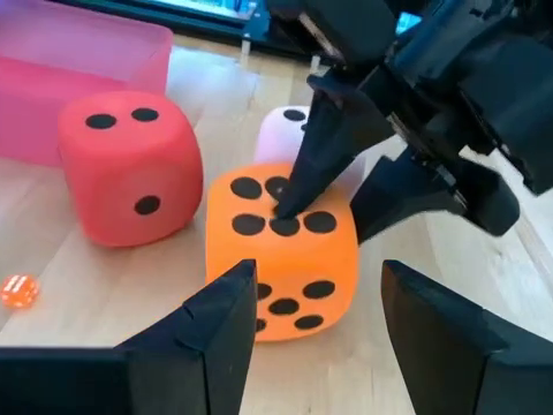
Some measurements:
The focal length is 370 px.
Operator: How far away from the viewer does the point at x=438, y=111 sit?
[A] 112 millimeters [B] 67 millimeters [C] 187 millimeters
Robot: C
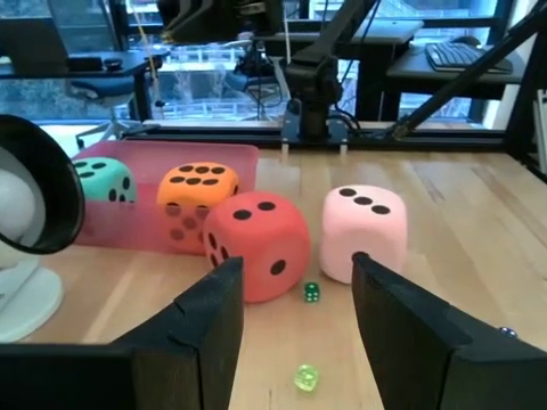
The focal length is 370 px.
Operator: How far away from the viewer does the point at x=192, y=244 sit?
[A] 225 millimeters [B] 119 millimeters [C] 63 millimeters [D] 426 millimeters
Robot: D
